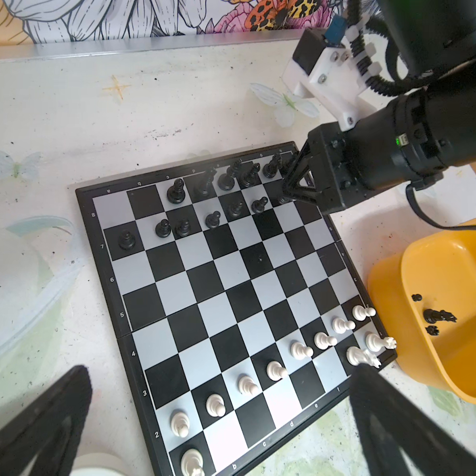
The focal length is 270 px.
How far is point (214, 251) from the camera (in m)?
0.291
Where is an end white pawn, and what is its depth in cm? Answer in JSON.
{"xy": [341, 324], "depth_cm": 29.5}
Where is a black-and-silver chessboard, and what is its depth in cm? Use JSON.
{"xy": [214, 296], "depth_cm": 27.5}
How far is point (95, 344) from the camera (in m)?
0.246
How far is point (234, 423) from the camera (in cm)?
24.4
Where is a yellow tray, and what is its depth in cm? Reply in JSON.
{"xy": [473, 275], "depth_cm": 41.7}
